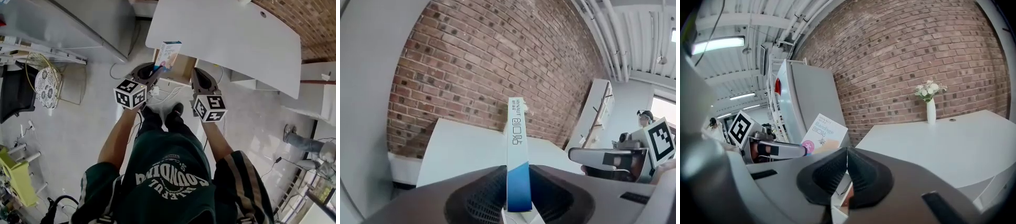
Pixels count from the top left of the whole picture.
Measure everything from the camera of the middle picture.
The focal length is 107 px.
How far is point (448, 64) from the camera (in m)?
0.591
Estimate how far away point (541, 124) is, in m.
1.229
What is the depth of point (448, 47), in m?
0.552
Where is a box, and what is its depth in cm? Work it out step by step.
Position in the image: (516, 152)
Opposite edges: (506, 154), (528, 154)
Span in pixels = 528 - 506 = 22 px
True span ~ 2.1 cm
Depth = focal length * true span / span in pixels = 107 * 2.1 / 22 = 10.2 cm
